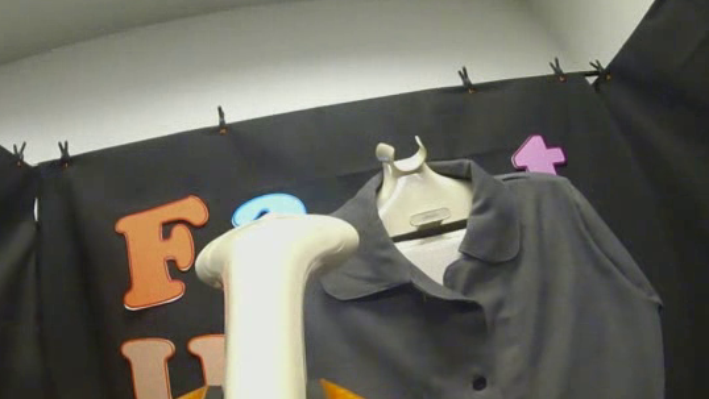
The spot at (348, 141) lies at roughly 1.22 m from the camera.
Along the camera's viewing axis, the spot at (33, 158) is 1.17 m out.
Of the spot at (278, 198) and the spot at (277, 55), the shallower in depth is the spot at (278, 198).
